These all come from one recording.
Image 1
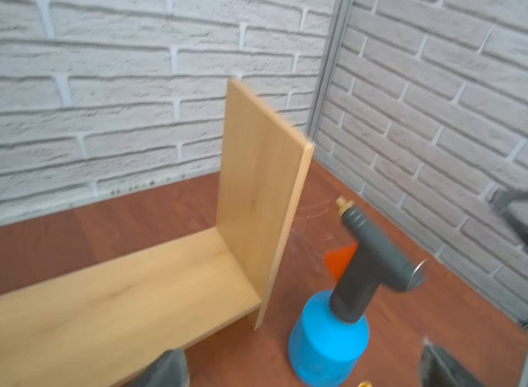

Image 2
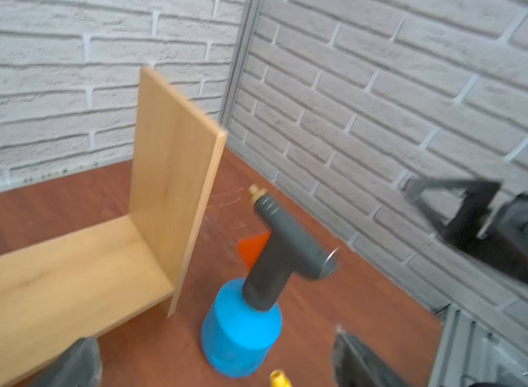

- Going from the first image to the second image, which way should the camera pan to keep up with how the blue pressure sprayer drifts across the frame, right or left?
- Left.
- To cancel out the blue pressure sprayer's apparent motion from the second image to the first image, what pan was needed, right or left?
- Right.
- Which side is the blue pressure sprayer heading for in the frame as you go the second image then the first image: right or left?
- Right.
